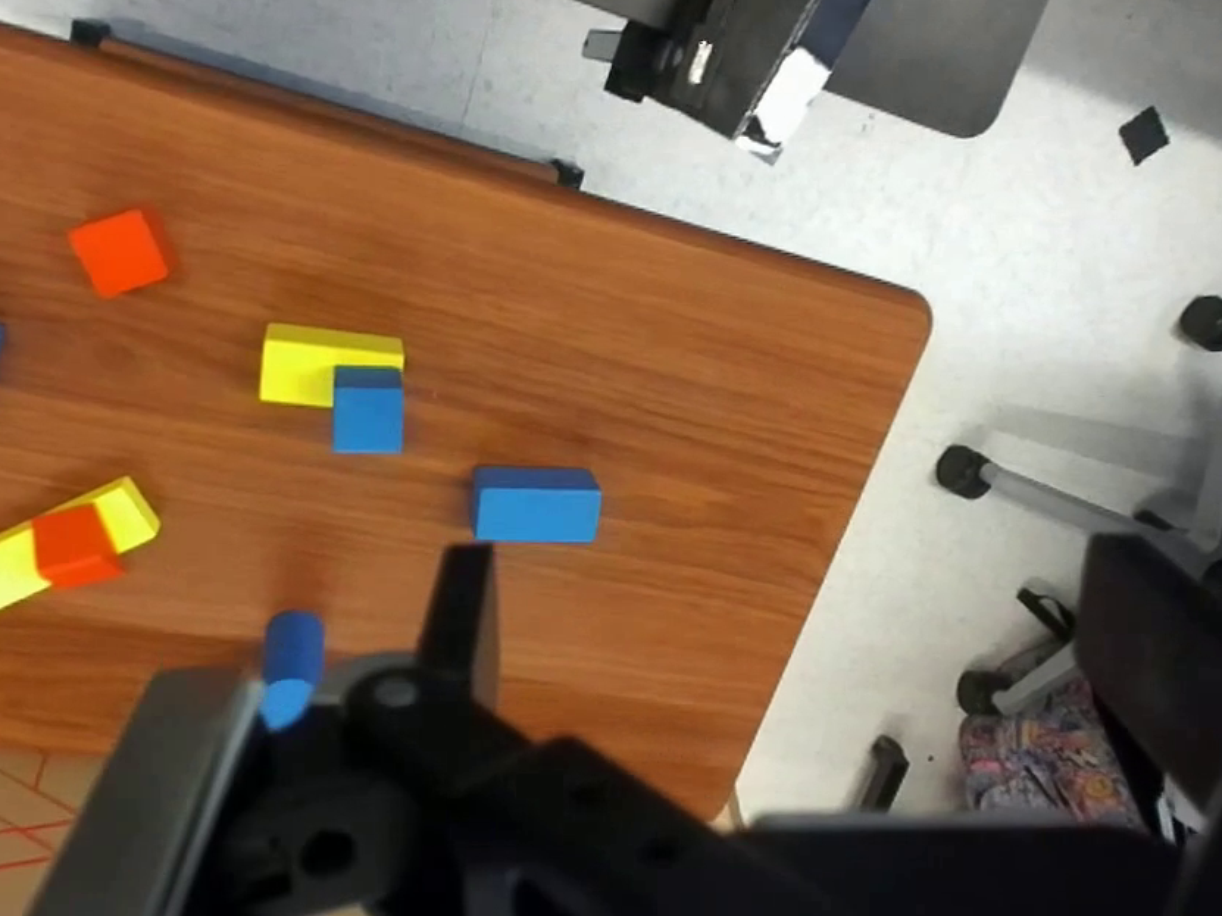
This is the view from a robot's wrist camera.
If the camera image were flipped horizontally, on which side of the yellow bar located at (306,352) would the blue cube located at (534,503) appear, right or left?
Answer: left
Suppose the photo is turned upside down. Does the yellow bar end up nearer the top than the blue cube located at (534,503)?
Answer: no
Pushed sideways the long way to the frame's border, which border does the yellow bar hit, right or left?
Answer: right
